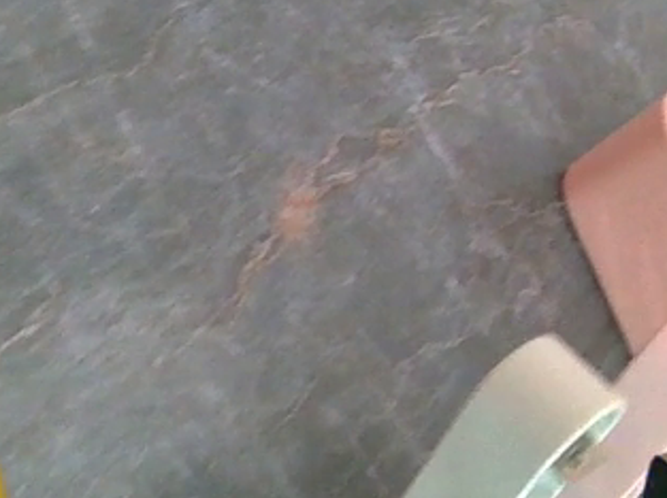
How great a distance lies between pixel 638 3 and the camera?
14.73 inches

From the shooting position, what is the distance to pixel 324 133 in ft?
0.707

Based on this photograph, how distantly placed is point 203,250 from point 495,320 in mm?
91

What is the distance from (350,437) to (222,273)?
0.149 feet

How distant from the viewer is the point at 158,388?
0.161 metres

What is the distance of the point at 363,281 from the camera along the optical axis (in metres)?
0.205

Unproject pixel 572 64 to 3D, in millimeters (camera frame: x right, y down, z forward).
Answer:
(90, -69, 313)

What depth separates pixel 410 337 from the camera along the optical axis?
0.684 ft

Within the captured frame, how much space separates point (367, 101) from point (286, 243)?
0.189 ft

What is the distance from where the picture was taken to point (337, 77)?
226 millimetres

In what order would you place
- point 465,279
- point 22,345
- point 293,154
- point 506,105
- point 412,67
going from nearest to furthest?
point 22,345, point 293,154, point 465,279, point 412,67, point 506,105

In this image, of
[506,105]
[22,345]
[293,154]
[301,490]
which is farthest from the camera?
[506,105]

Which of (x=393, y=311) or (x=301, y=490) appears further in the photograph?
(x=393, y=311)

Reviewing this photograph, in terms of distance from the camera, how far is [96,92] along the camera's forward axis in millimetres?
176

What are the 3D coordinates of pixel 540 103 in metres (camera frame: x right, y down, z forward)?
(0.071, -0.051, 0.288)

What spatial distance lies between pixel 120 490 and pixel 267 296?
53 mm

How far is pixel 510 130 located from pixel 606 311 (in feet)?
0.211

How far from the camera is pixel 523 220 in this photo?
10.08 inches

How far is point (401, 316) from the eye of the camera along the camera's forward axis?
210mm

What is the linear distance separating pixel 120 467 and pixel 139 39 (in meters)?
0.095

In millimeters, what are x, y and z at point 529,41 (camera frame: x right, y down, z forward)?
(71, -75, 300)

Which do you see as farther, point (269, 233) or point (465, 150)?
point (465, 150)
